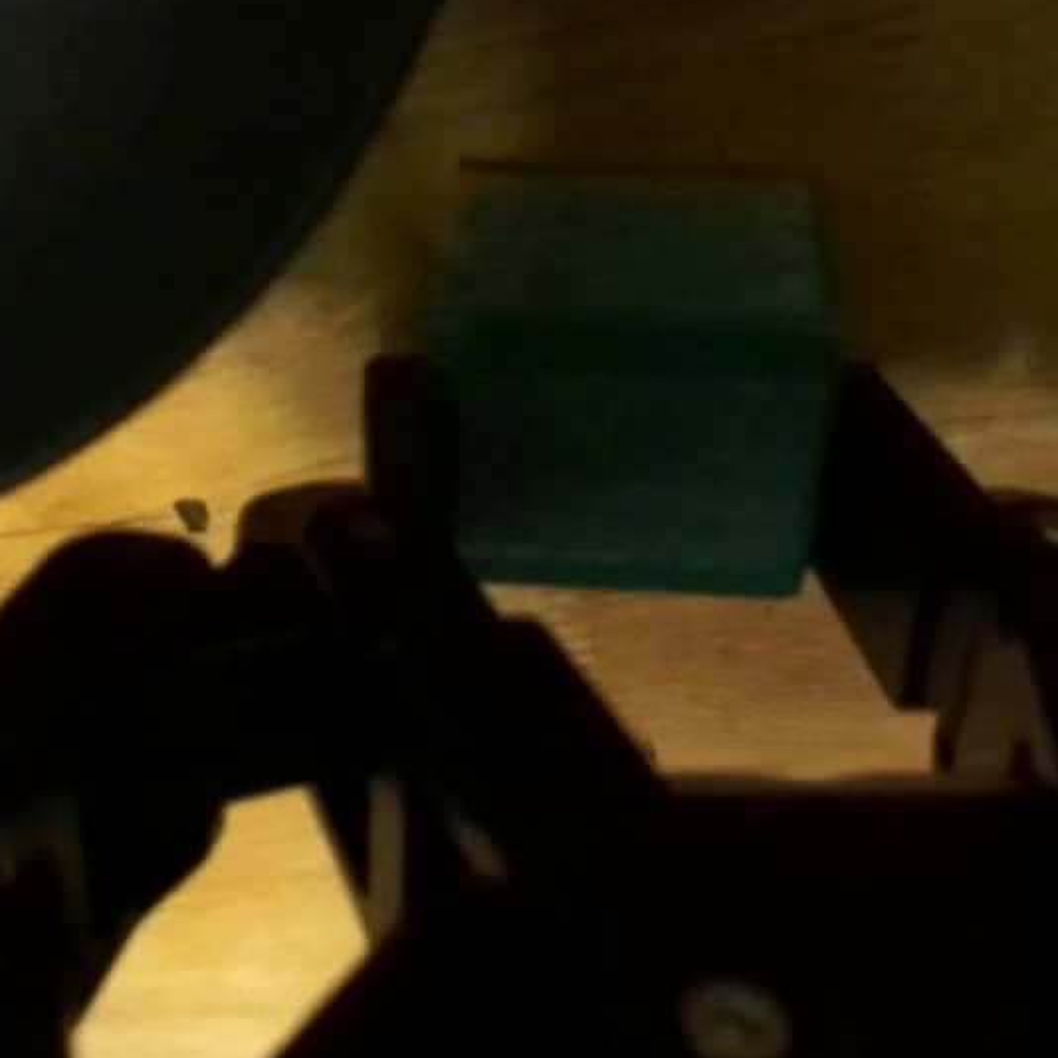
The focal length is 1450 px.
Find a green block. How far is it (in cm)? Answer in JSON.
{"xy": [633, 331], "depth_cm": 14.1}
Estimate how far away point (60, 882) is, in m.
0.096
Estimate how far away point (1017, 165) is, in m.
0.154
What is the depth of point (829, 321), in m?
0.139
